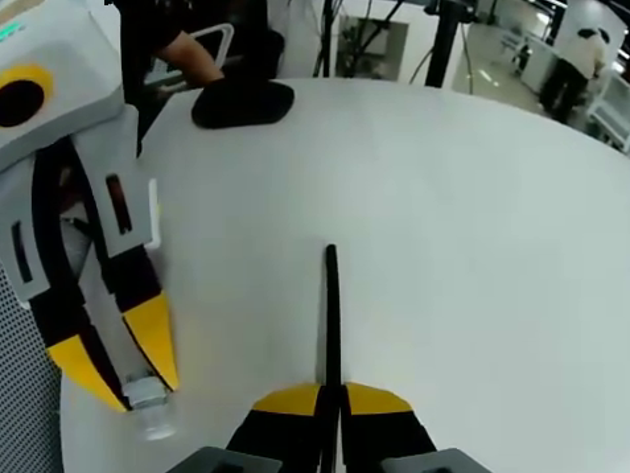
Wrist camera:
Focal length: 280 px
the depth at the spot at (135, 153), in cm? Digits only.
10.0
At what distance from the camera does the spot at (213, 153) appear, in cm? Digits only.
21.4
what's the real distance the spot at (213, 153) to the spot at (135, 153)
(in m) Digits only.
0.118
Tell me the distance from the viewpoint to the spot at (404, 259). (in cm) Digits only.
15.8
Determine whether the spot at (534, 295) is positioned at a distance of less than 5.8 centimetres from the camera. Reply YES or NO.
NO
